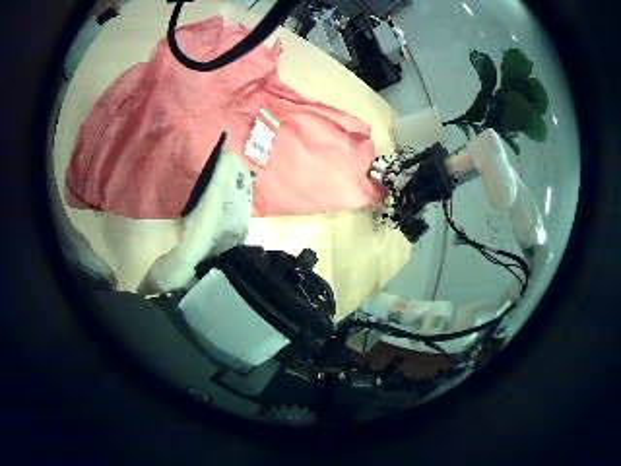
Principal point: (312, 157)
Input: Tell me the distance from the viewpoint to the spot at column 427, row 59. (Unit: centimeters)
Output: 93.1 cm
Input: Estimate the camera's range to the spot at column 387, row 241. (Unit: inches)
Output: 16.7 in
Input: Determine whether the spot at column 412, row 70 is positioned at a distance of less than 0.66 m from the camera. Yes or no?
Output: no
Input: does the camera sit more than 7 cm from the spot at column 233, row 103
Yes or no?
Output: yes
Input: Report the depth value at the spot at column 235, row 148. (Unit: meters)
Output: 0.160 m
